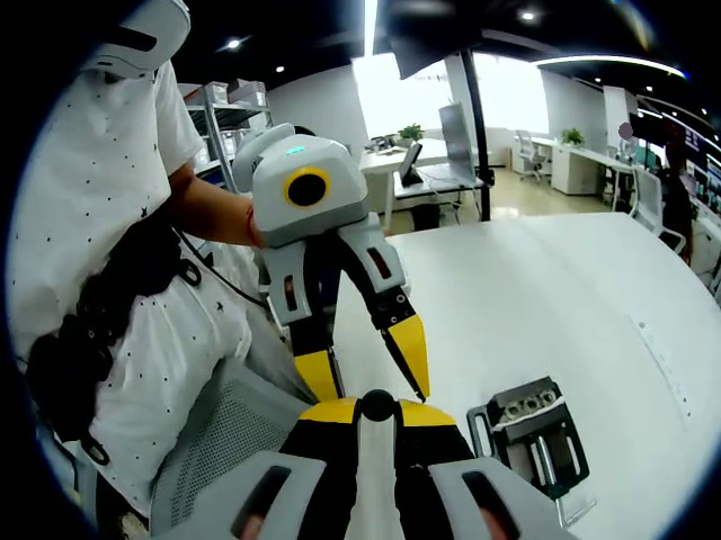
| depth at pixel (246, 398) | 22.7 cm |
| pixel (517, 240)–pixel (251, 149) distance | 61.3 cm |
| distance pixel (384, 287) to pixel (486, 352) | 25.4 cm |
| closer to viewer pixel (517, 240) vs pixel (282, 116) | pixel (517, 240) |
